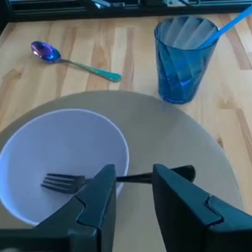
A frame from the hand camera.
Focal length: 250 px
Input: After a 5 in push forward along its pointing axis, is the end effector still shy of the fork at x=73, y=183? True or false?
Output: true
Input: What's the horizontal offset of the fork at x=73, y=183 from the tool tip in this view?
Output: The sideways correction needed to align the end effector with the fork at x=73, y=183 is 6.4 cm to the left.
